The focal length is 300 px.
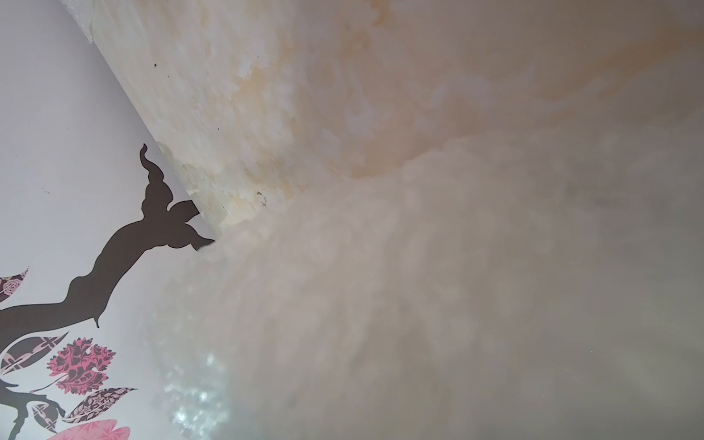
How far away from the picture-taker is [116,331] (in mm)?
444

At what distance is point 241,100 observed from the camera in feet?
0.576

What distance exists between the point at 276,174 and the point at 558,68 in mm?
156

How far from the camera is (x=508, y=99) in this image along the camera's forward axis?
0.081 meters

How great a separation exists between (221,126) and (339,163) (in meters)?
0.126

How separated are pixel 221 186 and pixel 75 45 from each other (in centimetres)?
35.4

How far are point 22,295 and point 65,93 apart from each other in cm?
27.7

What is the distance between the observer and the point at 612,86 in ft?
0.223

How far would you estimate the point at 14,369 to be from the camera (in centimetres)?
36.7

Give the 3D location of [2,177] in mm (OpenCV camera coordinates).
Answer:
(-474, -54, 353)

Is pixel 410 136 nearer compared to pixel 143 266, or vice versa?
pixel 410 136

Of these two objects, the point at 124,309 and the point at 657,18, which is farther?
the point at 124,309

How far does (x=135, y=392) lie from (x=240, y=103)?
1.767 ft

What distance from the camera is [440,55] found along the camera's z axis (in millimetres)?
87

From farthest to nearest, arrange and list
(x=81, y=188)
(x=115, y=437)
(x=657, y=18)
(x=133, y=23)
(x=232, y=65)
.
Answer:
(x=115, y=437) > (x=81, y=188) > (x=133, y=23) > (x=232, y=65) > (x=657, y=18)

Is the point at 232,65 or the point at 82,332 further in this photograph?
the point at 82,332

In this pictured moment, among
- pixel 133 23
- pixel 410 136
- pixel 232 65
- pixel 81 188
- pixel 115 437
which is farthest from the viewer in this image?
pixel 115 437

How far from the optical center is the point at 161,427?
1.617 feet

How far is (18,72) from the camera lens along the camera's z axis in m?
0.360

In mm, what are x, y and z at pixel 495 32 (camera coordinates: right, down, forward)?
(33, -41, 76)

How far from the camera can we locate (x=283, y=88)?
0.142m

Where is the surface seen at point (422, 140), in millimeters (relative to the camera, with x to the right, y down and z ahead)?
(23, -25, 105)

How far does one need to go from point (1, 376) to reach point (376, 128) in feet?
1.978
